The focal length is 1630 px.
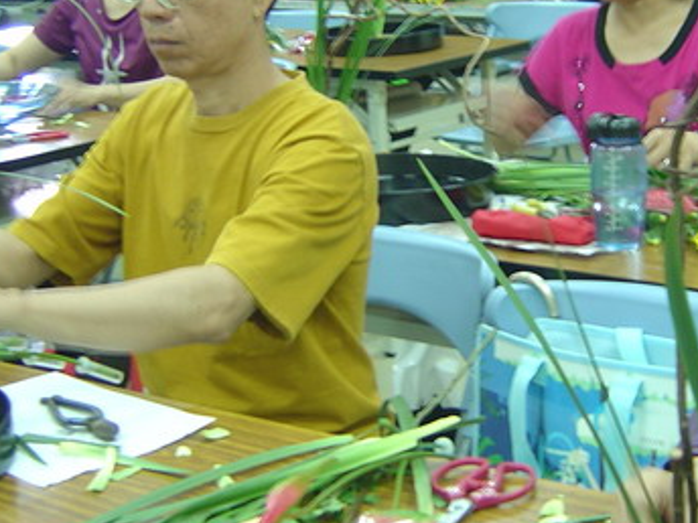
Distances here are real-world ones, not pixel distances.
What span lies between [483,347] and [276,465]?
318mm

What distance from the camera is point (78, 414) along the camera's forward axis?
5.93ft

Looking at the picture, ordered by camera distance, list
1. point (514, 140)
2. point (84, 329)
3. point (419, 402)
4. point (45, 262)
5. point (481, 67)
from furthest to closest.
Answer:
1. point (481, 67)
2. point (514, 140)
3. point (419, 402)
4. point (45, 262)
5. point (84, 329)

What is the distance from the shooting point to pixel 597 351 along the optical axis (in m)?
1.85

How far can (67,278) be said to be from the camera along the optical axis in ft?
7.49

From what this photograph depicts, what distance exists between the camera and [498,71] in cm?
488

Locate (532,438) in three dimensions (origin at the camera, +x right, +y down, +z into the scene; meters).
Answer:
(0.21, 0.20, 1.86)

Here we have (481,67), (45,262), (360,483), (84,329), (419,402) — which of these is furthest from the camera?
(481,67)

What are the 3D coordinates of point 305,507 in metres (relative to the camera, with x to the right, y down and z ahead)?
(-0.04, 0.22, 1.48)

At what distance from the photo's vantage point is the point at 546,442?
1855 millimetres

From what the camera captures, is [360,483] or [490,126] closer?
[360,483]

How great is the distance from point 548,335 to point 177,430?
0.44m

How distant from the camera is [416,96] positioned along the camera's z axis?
4829 millimetres

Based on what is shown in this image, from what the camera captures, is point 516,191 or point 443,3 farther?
point 443,3

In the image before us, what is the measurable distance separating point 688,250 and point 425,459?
1110mm

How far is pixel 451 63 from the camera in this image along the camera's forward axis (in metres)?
4.64

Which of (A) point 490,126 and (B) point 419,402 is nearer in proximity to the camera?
(B) point 419,402

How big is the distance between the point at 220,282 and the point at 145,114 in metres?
0.44

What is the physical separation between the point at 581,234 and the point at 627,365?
0.78 m

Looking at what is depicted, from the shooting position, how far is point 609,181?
8.49ft

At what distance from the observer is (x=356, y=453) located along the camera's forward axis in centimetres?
153

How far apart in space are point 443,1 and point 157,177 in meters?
3.44

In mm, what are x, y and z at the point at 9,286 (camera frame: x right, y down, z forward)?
(-450, 33, 2205)
